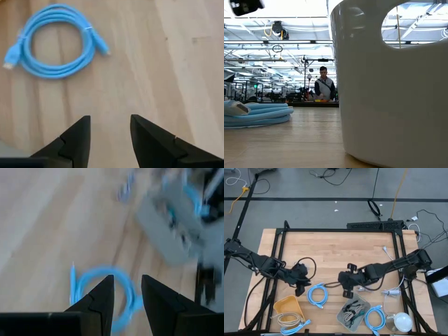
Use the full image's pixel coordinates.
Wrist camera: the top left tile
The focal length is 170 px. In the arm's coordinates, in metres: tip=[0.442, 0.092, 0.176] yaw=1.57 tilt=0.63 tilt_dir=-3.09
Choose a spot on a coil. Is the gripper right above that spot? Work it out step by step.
Coil: at (58, 42)
Where the gripper would land: (103, 132)
Offset right in the picture ≈ -0.079 m
Offset up in the picture ≈ 0.154 m
Picture right, in the arm's axes = (cos(yaw), sin(yaw)) = (cos(1.57), sin(1.57)) = (0.001, 1.000)
Picture up, in the arm's axes = (-sin(yaw), cos(yaw)) = (-1.000, 0.001)
Move = offset right · picture right + offset up · picture up = -0.079 · (0.001, 1.000) + 0.154 · (-1.000, 0.001) = (-0.154, -0.079) m
New position = tip + move = (0.442, 0.092) + (-0.154, -0.079) = (0.288, 0.013) m
Length of the move = √((-0.154)² + (-0.079)²) = 0.173 m
Lined up (within 0.02 m)? 0.173 ≥ 0.02, so no
